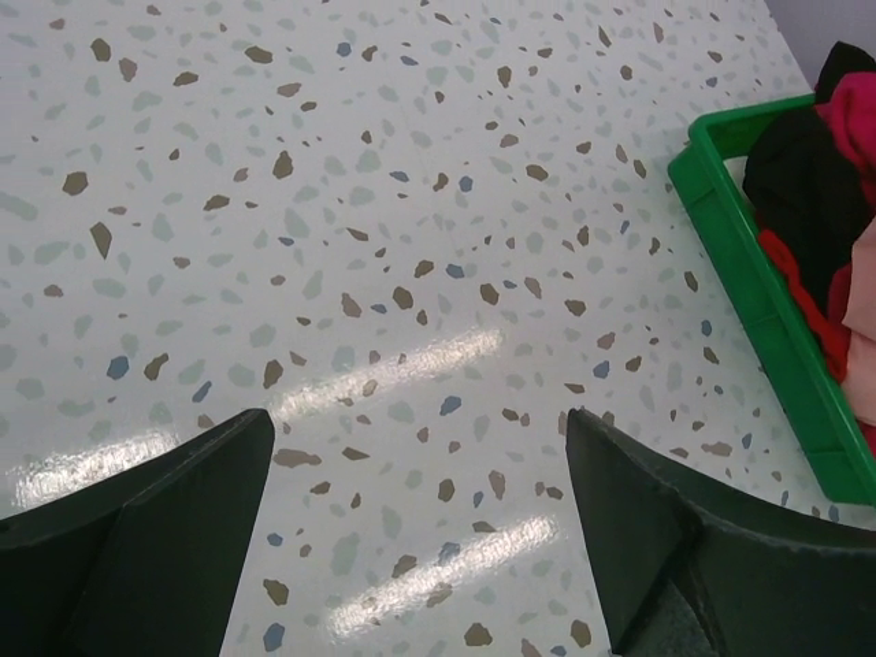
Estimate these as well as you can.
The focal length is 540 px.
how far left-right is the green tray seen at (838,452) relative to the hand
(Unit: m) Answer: The arm's lateral step to align the jaws with the green tray seen at (838,452) is 0.334 metres right.
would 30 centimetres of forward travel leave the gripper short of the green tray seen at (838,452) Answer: no
